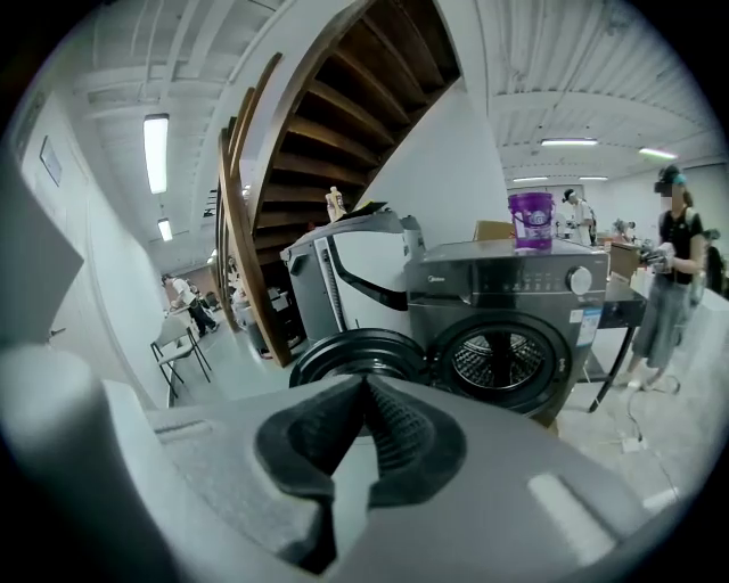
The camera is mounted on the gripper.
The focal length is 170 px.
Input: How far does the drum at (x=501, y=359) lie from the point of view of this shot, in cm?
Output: Roughly 73 cm.
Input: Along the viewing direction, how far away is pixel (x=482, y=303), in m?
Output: Roughly 0.41 m.
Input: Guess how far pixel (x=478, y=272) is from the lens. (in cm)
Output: Roughly 40 cm.
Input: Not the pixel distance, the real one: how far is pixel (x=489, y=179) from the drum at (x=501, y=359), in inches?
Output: Roughly 70 in.
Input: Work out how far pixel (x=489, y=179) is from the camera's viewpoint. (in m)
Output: Roughly 1.38 m.
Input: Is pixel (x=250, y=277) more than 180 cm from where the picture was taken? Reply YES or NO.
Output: NO.
